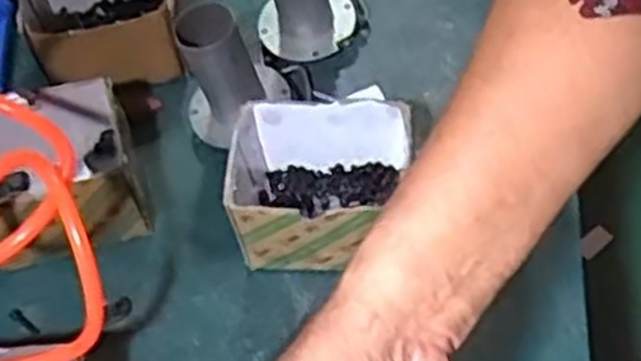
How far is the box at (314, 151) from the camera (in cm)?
77.9
